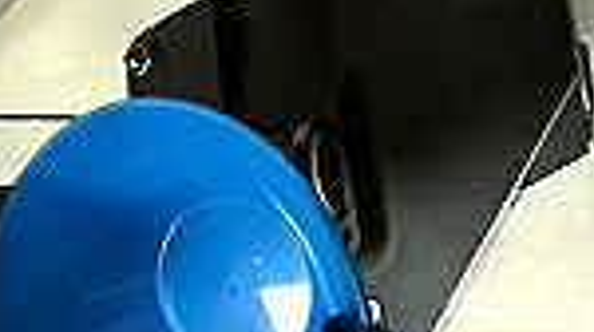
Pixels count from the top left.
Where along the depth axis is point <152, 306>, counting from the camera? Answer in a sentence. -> Point <152, 306> has a depth from the camera of 187 mm.
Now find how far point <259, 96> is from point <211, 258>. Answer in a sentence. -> The real-world distance between point <211, 258> and point <259, 96> is approximately 398 mm.
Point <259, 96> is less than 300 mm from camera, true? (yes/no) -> no
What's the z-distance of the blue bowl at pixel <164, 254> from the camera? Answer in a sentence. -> Seen from the camera, the blue bowl at pixel <164, 254> lies at a depth of 192 mm.
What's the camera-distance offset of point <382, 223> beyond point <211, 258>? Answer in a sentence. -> The front-to-back separation from point <211, 258> back to point <382, 223> is 231 mm.
